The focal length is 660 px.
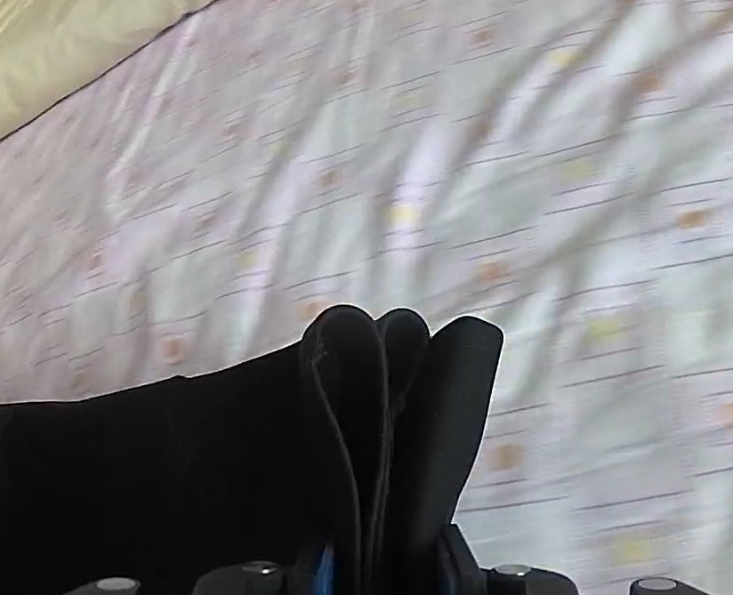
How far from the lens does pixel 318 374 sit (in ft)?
0.49

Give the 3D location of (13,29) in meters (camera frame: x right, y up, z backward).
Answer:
(-0.395, 0.313, -0.631)

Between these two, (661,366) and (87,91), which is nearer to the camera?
(661,366)

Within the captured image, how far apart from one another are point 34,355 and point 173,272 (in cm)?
13.6

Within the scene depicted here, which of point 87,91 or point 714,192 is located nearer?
point 714,192

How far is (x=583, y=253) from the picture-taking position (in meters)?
0.26

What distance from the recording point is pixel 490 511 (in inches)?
8.85

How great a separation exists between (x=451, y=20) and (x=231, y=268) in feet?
0.66

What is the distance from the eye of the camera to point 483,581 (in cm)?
9.7

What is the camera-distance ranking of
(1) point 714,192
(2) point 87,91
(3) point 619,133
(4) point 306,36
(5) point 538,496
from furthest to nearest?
(2) point 87,91
(4) point 306,36
(3) point 619,133
(1) point 714,192
(5) point 538,496

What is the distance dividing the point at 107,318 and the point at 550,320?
0.27m

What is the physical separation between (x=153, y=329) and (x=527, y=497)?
0.759 feet

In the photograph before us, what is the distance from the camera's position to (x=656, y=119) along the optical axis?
275 millimetres

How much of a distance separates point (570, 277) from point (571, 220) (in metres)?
0.03

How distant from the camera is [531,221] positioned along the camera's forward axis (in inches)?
11.03

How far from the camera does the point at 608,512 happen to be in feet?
0.67

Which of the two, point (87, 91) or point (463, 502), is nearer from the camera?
point (463, 502)

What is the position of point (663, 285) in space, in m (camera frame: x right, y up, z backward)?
(0.112, 0.007, -0.235)

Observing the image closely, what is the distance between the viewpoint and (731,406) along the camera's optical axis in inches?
7.91

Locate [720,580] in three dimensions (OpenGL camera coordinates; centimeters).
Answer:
(11.3, -8.7, -17.5)

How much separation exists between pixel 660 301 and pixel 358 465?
0.497 ft

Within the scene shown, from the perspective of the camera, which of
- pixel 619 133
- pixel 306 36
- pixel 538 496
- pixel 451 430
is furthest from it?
pixel 306 36

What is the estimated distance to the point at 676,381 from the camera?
0.706 feet
